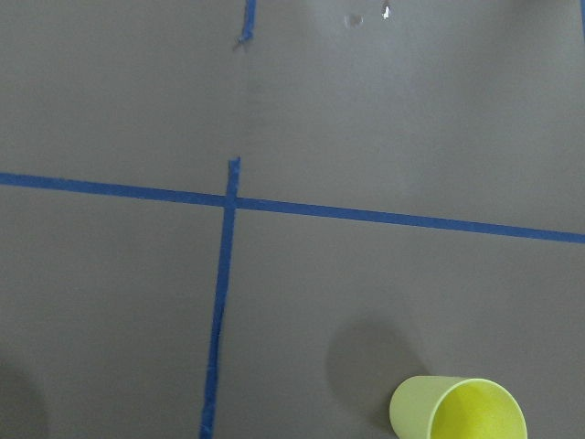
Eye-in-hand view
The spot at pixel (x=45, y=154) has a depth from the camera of 337 mm.
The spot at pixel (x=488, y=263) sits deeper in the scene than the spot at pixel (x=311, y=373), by 54 mm.
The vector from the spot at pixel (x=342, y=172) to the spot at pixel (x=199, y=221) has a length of 135 mm.
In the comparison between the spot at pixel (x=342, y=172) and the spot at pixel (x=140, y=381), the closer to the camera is the spot at pixel (x=140, y=381).
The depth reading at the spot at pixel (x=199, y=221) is 353 mm.
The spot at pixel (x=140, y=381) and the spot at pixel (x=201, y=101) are 234 mm apart.
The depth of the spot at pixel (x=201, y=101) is 373 mm.
